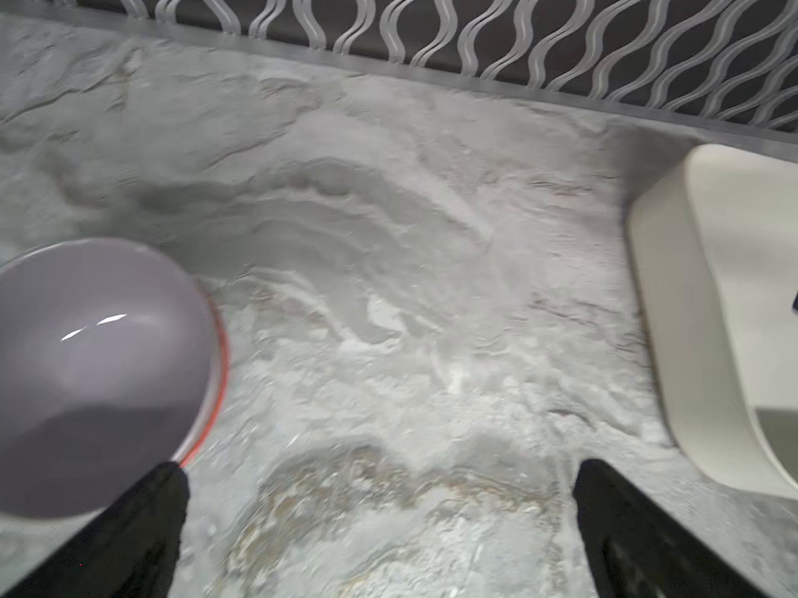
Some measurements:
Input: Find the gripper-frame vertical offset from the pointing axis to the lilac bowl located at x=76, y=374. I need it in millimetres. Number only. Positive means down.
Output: 69
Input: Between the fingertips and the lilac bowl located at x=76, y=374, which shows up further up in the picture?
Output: the lilac bowl located at x=76, y=374
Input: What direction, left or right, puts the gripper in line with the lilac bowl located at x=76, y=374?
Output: left
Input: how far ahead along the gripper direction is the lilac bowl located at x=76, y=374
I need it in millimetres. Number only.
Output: 117
